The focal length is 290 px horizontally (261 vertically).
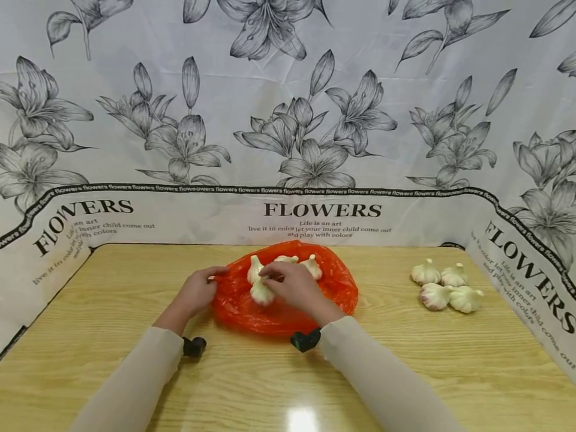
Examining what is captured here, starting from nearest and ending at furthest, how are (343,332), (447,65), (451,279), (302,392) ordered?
(343,332), (302,392), (447,65), (451,279)

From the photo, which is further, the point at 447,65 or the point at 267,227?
the point at 267,227

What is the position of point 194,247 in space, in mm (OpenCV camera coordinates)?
(-251, 95, 783)

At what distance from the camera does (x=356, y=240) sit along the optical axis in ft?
2.600

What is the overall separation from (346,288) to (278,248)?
0.188m

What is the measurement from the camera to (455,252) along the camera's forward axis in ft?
2.597

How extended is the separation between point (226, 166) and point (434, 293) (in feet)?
1.786

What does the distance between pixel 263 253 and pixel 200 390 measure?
0.309 metres

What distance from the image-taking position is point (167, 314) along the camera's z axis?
481 millimetres

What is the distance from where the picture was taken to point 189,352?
521 mm

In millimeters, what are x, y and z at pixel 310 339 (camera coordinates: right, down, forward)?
(38, 225, 474)

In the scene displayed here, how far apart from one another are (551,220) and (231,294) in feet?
2.096

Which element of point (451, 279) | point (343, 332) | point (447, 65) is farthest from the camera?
point (451, 279)

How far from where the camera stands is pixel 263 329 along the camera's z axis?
0.521 metres

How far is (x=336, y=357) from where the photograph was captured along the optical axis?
433 mm

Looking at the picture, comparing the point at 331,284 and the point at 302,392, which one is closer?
the point at 302,392

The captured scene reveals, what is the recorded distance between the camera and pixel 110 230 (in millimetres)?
766

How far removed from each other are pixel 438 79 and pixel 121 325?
0.817 m

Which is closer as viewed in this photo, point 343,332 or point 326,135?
point 343,332

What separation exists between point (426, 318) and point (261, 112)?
23.08 inches

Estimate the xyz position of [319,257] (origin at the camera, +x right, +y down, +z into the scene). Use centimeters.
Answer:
(7.4, 10.8, 67.9)

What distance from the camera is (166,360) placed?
432 mm

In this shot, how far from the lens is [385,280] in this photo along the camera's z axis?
0.689 meters
